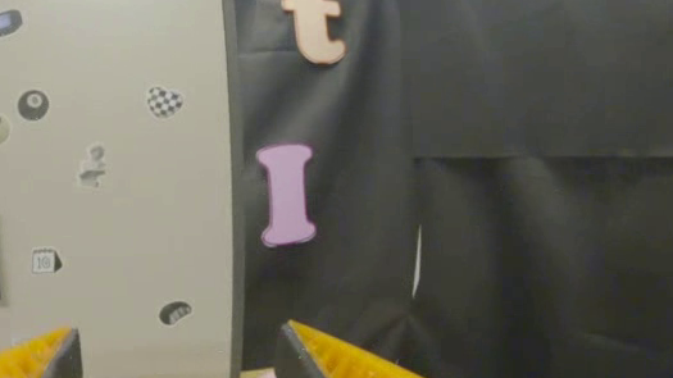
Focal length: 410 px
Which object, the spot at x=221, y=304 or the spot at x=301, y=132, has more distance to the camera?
spot at x=301, y=132
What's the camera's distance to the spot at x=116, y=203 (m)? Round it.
0.48
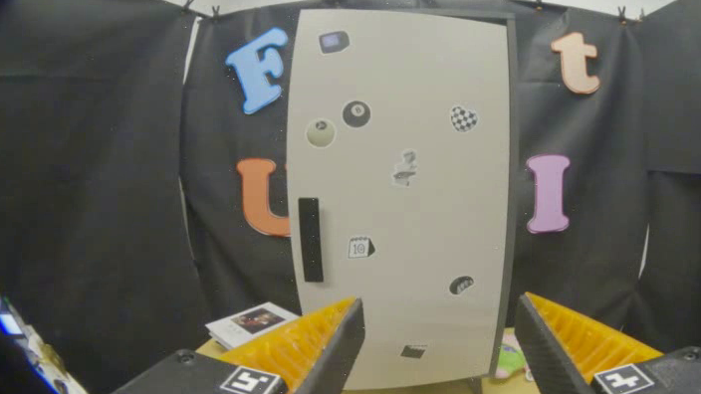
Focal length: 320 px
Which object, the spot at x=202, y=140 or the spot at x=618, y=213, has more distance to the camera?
spot at x=202, y=140
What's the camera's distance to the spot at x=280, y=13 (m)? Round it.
1.10
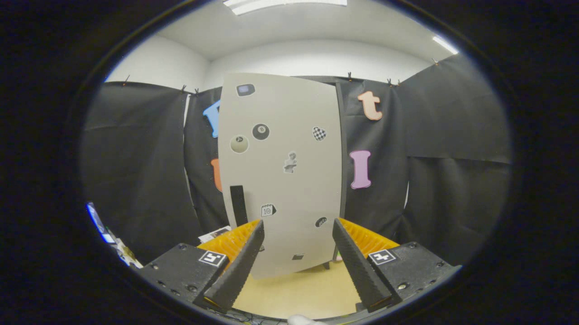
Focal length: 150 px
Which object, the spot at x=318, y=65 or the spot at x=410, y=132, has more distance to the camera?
spot at x=318, y=65
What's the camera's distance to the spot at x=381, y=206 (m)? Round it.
0.91
